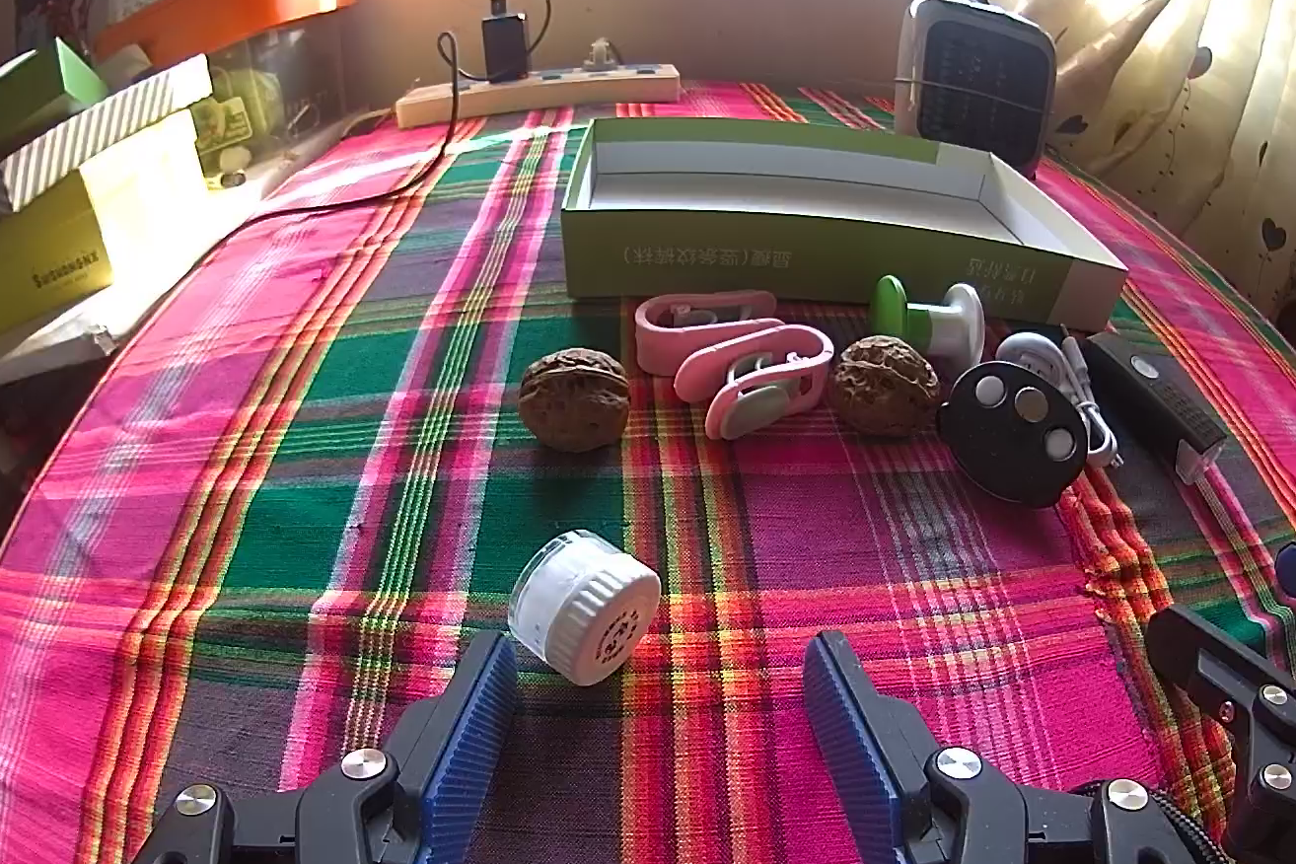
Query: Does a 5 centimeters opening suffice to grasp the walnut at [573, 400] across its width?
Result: yep
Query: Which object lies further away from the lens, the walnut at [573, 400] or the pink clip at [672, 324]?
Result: pink clip
